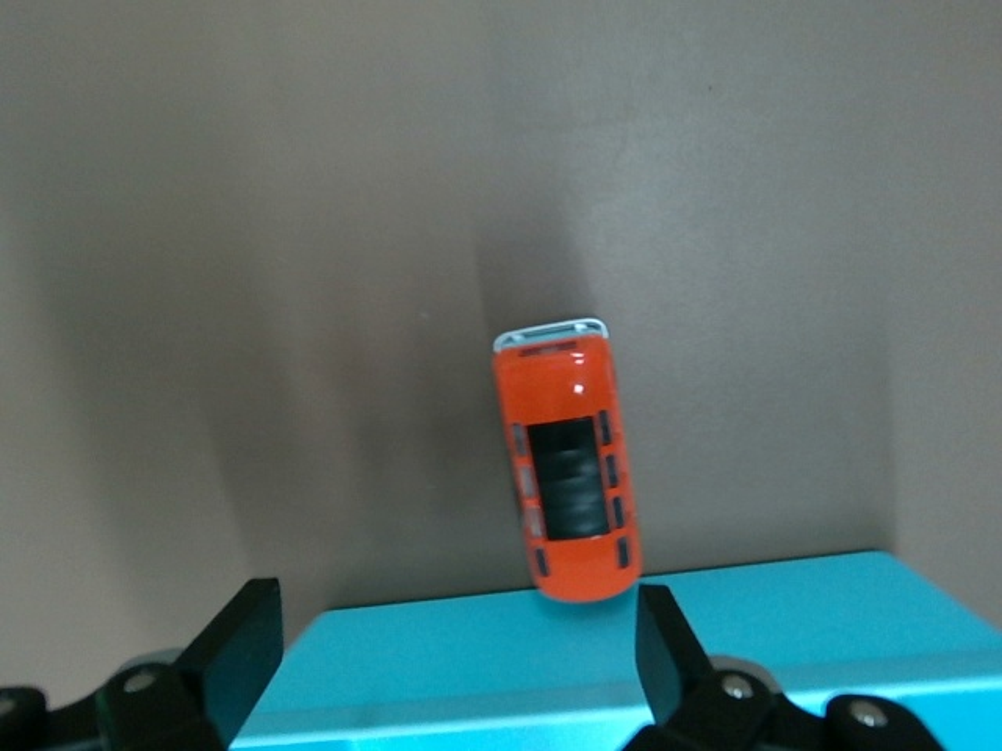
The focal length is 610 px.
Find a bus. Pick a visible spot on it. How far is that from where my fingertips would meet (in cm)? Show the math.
Where the fingertips would meet: at (464, 598), depth ≈ 16.4 cm
Bus: at (570, 482), depth ≈ 24.6 cm
Forward = object depth - fingertip depth = 24.6 - 16.4 = 8.2 cm
Right of the fingertips ≈ 3.8 cm
Down from the fingertips ≈ -1.7 cm
Distance = sqrt(forward^2 + right^2 + down^2) = sqrt(8.2^2 + 3.8^2 + (-1.7)^2) = 9.2 cm
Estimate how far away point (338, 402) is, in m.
0.304
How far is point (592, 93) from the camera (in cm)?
26.3
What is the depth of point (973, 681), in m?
0.198
